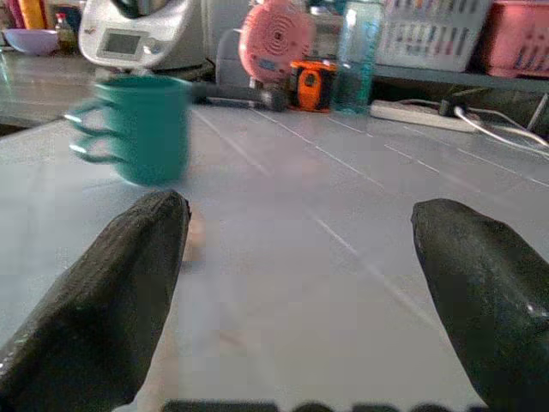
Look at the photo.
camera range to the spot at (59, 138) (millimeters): 426
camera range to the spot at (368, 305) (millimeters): 211
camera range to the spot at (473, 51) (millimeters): 682
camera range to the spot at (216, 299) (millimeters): 203
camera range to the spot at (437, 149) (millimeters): 502
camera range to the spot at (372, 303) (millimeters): 212
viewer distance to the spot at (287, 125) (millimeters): 548
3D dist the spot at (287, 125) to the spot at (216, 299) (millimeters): 391
